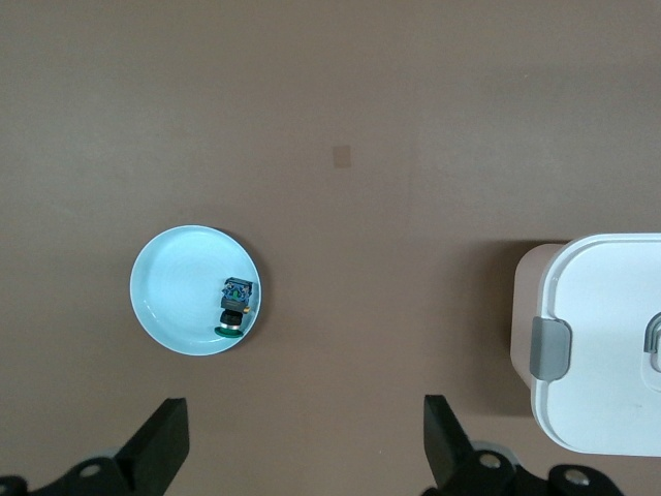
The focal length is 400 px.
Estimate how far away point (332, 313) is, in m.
0.566
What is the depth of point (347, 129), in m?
0.537
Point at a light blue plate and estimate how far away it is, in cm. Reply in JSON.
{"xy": [182, 269], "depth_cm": 56.2}
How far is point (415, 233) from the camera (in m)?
0.549
